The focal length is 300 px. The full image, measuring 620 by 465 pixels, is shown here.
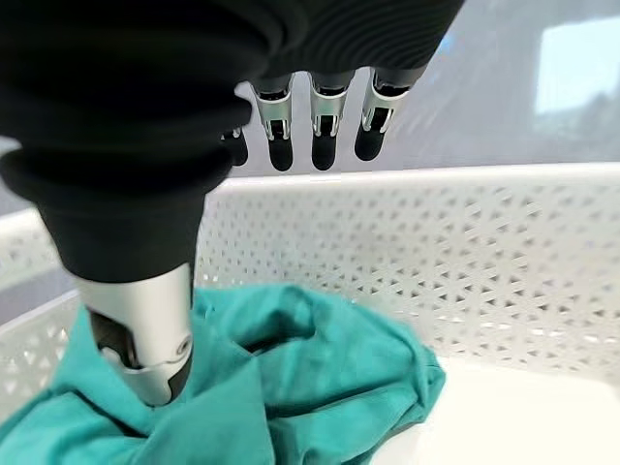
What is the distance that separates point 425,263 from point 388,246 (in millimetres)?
22

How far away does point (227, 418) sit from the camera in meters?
0.112

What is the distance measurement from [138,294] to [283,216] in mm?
147

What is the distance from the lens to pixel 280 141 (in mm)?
159

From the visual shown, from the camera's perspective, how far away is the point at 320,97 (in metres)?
0.131

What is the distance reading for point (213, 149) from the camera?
0.060m

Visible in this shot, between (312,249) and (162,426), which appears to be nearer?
(162,426)

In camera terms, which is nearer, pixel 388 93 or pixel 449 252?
pixel 388 93

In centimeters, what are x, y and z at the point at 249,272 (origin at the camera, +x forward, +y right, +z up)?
(23.6, -3.6, -2.0)

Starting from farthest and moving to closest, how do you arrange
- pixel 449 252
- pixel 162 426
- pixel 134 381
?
pixel 449 252 > pixel 162 426 > pixel 134 381

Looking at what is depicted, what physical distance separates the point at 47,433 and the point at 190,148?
15.1 centimetres

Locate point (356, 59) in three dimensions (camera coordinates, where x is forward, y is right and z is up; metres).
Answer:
(0.081, 0.016, 0.049)

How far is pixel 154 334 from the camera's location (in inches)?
2.72

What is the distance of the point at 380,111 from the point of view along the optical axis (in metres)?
0.140

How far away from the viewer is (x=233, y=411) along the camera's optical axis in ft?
0.372

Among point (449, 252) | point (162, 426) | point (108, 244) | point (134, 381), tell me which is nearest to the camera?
point (108, 244)

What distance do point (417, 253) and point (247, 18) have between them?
15.5cm

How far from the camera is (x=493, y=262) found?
0.162 metres

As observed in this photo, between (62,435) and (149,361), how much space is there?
10.0 cm

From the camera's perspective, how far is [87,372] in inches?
5.84

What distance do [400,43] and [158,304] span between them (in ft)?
0.284

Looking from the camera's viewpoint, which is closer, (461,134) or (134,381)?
(134,381)

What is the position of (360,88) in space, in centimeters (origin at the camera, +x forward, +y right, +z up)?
(30.7, 6.5, 15.8)
